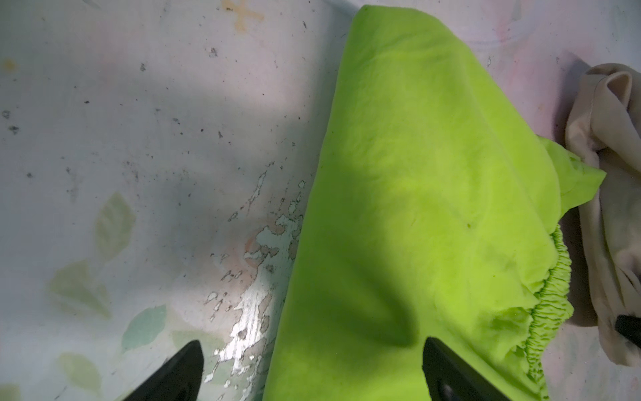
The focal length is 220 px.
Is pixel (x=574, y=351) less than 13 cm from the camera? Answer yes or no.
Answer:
no
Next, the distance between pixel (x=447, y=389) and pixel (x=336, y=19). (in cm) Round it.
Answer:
The distance is about 20 cm.
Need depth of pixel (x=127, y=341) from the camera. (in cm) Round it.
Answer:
12 cm, roughly.
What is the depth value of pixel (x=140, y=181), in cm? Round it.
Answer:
The depth is 12 cm.
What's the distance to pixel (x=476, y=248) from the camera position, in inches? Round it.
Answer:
5 in.
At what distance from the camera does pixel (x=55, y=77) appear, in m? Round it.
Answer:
About 0.11 m from the camera.
